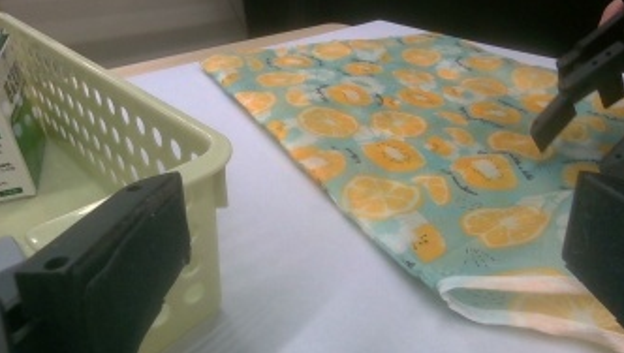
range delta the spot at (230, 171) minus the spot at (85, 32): -1148 mm
